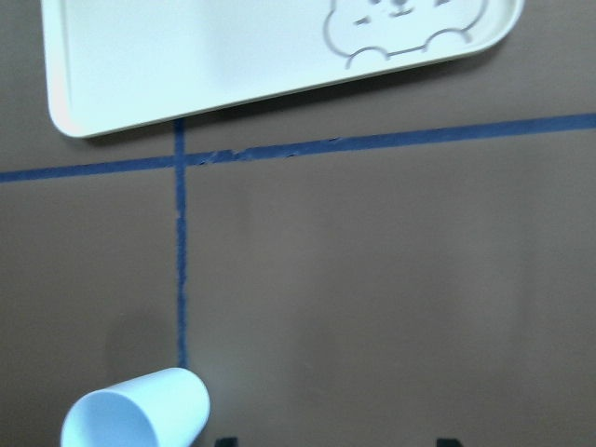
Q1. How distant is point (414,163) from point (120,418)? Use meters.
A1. 0.283

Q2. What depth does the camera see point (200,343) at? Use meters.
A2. 0.349

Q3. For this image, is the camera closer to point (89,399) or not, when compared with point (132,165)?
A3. Yes

